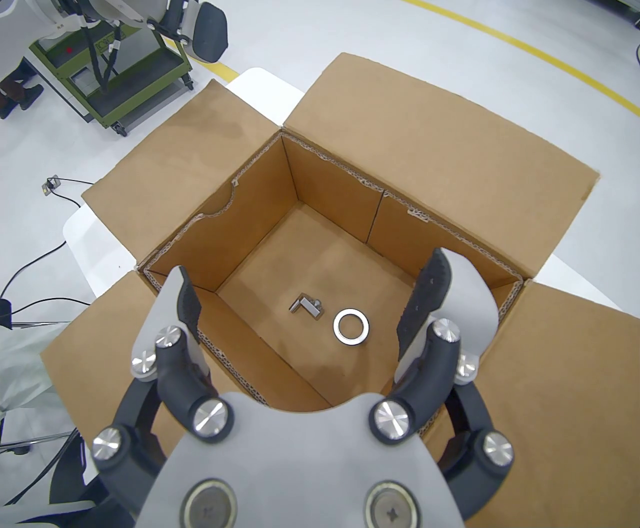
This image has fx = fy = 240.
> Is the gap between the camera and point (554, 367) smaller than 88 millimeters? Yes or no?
no
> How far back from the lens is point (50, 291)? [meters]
It's 1.10 meters away.
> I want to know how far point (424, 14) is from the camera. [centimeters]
The depth is 156 centimeters.
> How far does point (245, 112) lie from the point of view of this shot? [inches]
12 inches from the camera.
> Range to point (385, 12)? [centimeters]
I'd estimate 161 centimeters.
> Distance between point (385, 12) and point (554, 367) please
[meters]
Straight line: 2.40 meters.
